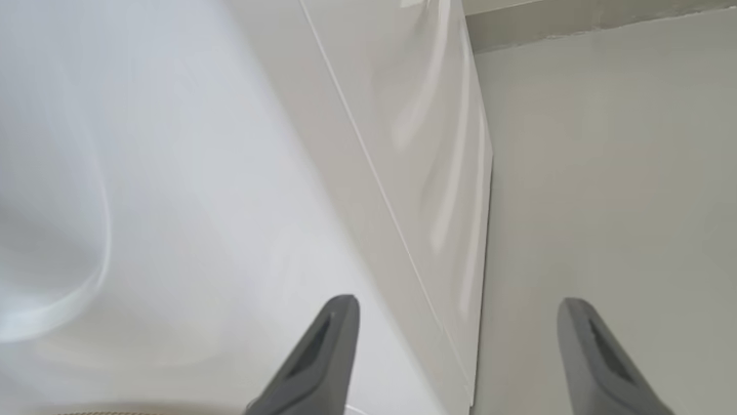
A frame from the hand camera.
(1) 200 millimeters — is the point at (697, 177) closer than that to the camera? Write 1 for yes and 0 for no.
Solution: 0
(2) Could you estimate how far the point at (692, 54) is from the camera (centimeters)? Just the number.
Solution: 65.8
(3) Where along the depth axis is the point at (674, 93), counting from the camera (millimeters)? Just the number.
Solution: 615
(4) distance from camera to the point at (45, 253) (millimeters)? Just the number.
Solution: 316
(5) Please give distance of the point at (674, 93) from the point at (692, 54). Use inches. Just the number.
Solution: 3.8
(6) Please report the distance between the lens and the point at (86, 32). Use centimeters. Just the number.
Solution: 18.2
